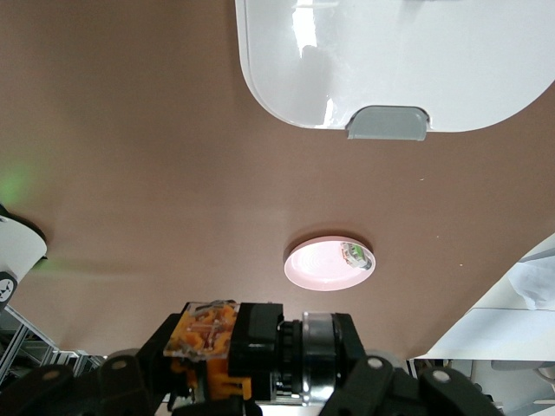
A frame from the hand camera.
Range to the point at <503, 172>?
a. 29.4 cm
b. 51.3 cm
b. 51.3 cm
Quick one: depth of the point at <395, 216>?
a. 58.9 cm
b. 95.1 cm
a. 58.9 cm
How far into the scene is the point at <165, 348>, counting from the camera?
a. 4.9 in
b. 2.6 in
a. 4.9 in
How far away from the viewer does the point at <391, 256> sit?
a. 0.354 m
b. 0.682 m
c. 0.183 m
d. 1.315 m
b. 0.682 m
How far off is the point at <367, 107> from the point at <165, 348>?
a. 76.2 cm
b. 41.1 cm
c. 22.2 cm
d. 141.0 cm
c. 22.2 cm
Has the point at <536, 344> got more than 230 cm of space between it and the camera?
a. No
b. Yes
a. No
